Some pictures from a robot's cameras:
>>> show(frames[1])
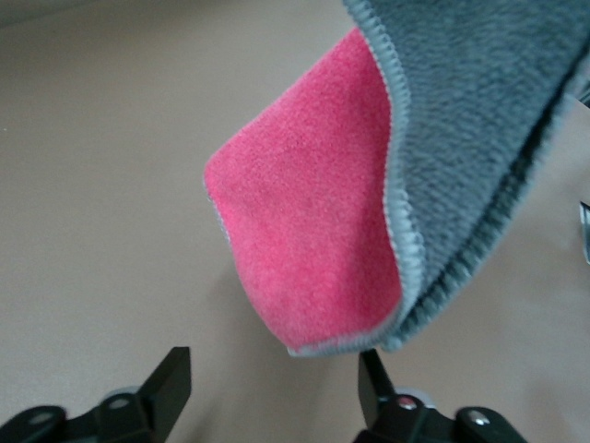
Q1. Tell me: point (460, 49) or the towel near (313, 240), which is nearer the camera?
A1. point (460, 49)

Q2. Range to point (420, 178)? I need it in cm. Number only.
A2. 9.3

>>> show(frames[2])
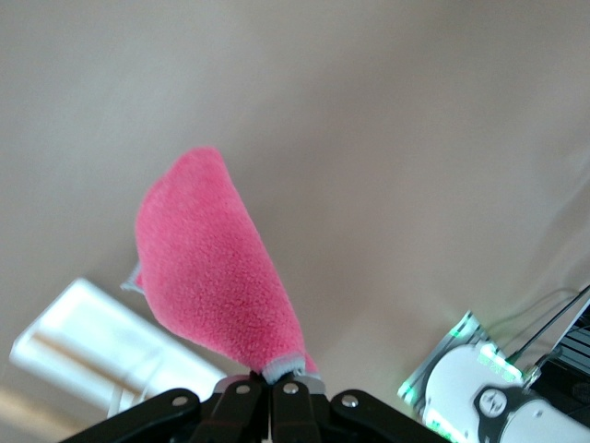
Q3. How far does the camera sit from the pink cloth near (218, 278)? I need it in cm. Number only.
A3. 14.9

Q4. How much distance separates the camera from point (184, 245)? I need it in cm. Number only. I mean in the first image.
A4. 34.6

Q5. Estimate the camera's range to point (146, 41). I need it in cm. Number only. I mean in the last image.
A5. 39.2

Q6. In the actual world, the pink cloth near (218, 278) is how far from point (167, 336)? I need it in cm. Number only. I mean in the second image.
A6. 35.5

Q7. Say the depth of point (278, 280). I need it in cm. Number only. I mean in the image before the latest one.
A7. 15.5

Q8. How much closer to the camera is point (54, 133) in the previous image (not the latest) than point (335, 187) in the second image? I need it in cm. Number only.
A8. 15.3

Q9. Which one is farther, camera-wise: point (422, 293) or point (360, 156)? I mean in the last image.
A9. point (422, 293)

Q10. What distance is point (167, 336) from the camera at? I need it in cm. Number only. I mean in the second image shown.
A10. 45.5

